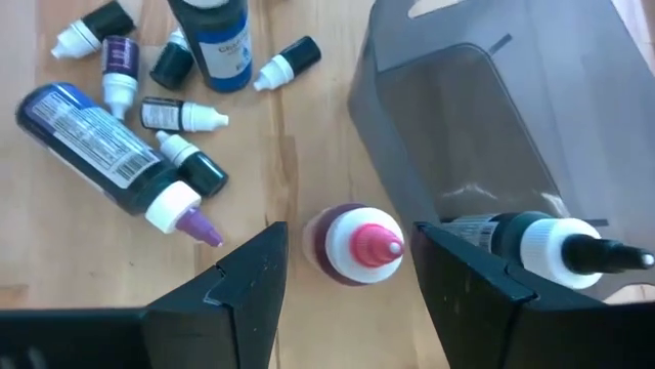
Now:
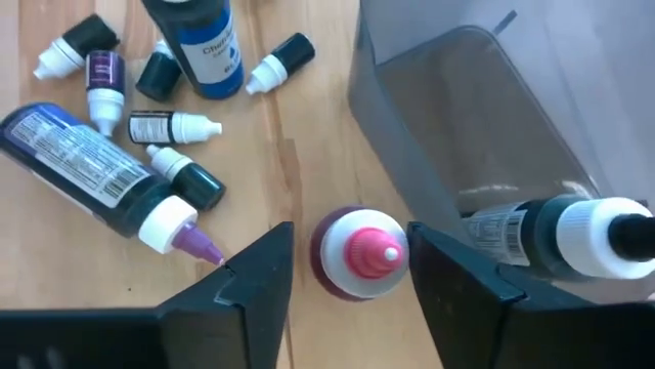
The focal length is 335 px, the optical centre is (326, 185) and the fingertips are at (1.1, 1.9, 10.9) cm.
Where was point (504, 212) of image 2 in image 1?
[479, 222]
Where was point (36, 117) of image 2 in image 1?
[55, 96]
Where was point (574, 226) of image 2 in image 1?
[535, 240]
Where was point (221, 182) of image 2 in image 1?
[224, 172]
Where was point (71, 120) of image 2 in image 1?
[86, 101]
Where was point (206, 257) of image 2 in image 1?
[206, 240]
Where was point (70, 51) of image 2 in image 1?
[88, 34]
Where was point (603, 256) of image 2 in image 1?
[556, 268]
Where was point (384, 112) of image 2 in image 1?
[381, 120]
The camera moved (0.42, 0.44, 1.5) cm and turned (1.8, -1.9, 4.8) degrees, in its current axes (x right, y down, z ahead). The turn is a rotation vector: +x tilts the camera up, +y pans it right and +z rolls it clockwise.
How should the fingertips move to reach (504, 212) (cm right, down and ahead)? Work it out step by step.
Match in image 1: (479, 222)
Lens distortion: small
With the camera's turn undone = (479, 222) rotated by (-1.8, 1.9, -4.8) degrees = (496, 220)
Parallax in x = 496 − 504 = -8 px, too small to triangulate
Estimated depth ≈ 14.7 cm
Right of the camera = (x − centre x) × depth / focal length = (504 − 326) × 14.7 / 335 = 7.8 cm
Down from the camera = (y − centre y) × depth / focal length = (212 − 185) × 14.7 / 335 = 1.2 cm
From the fingertips = (right, down, depth) − fingertips = (7.8, 1.2, 14.7) − (1.1, 1.9, 10.9) = (6.7, -0.7, 3.8) cm
Is that point where the fingertips would close? no
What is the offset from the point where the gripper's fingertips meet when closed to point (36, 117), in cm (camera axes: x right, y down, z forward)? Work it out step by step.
Match in image 1: (55, 96)
Lens distortion: small
With the camera's turn undone = (55, 96) rotated by (-1.8, 1.9, -4.8) degrees = (69, 131)
Parallax in x = 69 − 36 = 33 px
Pixels from centre = 69 − 326 = -257 px
Depth = (focal length × move right − pixels from centre × move ahead) / parallax = (335 × 0.42 − (-257) × 1.5) / 33 = (140.7 − (-385.5)) / 33 = 526.2 / 33 = 15.9 cm
Right of the camera ≈ -14.0 cm
Down from the camera ≈ -3.3 cm
From the fingertips = (right, down, depth) − fingertips = (-14.0, -3.3, 15.9) − (1.1, 1.9, 10.9) = (-15.1, -5.2, 5.0) cm
Is that point where the fingertips would close? no
